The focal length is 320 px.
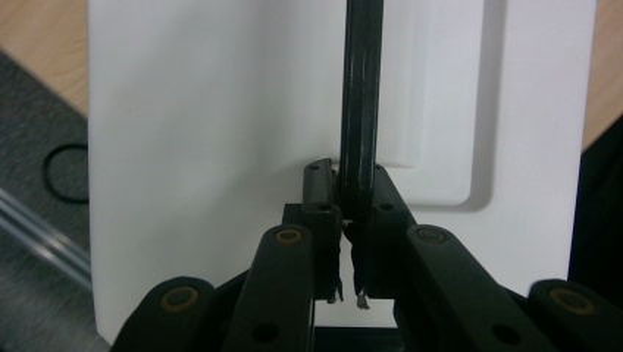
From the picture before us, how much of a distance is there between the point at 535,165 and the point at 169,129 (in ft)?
0.587

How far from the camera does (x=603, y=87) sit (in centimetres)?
25.6

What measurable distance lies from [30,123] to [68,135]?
99mm

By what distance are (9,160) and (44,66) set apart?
887 mm

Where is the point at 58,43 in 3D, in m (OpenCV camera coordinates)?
(-0.187, -0.098, 0.233)

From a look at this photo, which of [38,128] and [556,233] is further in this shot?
[38,128]

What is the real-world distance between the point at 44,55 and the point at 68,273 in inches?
37.30

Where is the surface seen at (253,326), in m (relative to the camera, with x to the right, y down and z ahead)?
(-0.009, 0.024, 0.051)

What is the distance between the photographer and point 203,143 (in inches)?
5.99

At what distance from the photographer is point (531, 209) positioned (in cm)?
15.8

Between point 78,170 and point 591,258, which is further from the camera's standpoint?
point 78,170

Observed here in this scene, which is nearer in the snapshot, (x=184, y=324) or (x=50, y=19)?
(x=184, y=324)

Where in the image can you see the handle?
(360, 94)

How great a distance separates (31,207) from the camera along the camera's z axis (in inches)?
35.00

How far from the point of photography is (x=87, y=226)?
0.911 metres

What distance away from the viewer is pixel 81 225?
909 millimetres

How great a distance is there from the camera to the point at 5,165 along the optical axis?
864 millimetres

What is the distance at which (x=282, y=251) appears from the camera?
69mm
